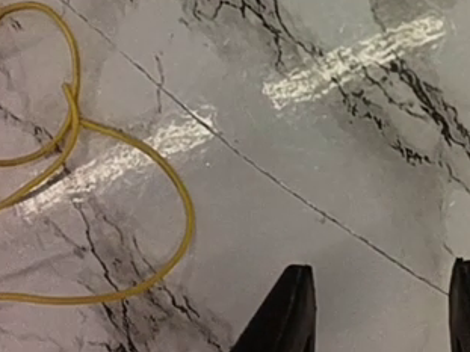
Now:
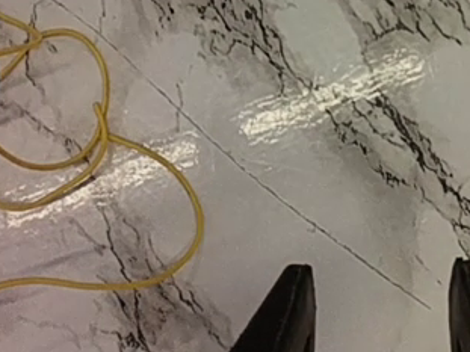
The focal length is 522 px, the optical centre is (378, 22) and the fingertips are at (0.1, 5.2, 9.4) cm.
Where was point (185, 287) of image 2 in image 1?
[177, 292]
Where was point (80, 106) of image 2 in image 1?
[49, 89]
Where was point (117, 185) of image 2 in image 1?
[94, 177]
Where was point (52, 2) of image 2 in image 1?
out of view
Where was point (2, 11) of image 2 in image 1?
out of view
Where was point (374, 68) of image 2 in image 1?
[386, 27]
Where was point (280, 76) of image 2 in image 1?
[276, 41]
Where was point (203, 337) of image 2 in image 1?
[202, 347]
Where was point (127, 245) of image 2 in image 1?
[110, 246]
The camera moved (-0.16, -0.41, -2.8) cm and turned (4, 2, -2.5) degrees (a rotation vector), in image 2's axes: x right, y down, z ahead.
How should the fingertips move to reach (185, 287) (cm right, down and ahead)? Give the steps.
Same point in image 1: (177, 292)
Lens distortion: large, but it has little effect on this depth
Without the rotation = (177, 292) rotated by (-4, -2, 2.5) degrees = (134, 334)
Shift in x = 134 - 185 = -51 px
Pixels from centre = 134 - 378 = -244 px
Depth = (focal length × move right - pixels from centre × move ahead) / shift = (522 × (-0.16) - (-244) × (-2.8)) / (-51) = (-83.52 - 683.2) / (-51) = -766.72 / (-51) = 15.0 cm
Right of the camera ≈ -6.5 cm
Down from the camera ≈ 8.8 cm
From the fingertips = (right, down, depth) - fingertips = (-6.5, 8.8, 15.0) - (0.1, 5.2, 9.4) = (-6.6, 3.6, 5.6) cm
Would the fingertips close on that exact spot? no
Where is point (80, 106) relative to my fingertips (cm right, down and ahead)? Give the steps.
Same point in image 1: (49, 89)
Lens distortion: too large to triangulate
Estimated depth ≈ 15.4 cm
Right of the camera ≈ -10.0 cm
Down from the camera ≈ 2.8 cm
From the fingertips = (right, down, depth) - fingertips = (-10.0, 2.8, 15.4) - (0.1, 5.2, 9.4) = (-10.1, -2.4, 6.0) cm
Would the fingertips close on that exact spot? no
